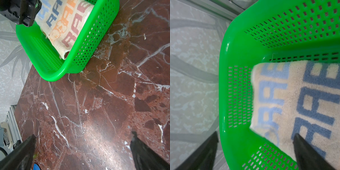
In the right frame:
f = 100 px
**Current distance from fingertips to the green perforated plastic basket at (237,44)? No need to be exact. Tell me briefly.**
Roughly 16 cm.

